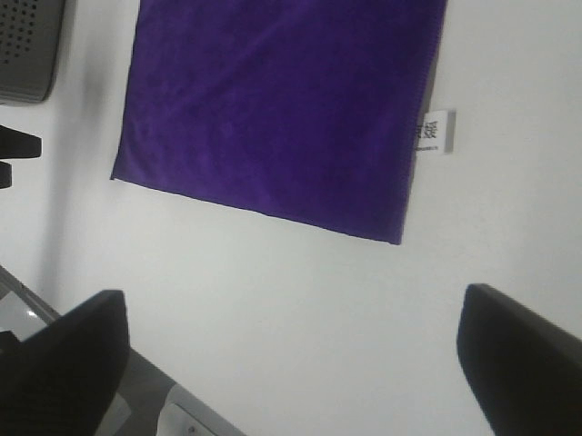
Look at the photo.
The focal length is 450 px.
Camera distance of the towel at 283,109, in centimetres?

33.6 cm

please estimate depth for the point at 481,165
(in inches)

9.8 in

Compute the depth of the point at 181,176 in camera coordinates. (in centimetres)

41.1 cm

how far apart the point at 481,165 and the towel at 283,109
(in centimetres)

14.8 cm

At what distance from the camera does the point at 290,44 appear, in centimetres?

33.0 cm

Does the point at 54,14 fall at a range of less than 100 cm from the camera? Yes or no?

yes

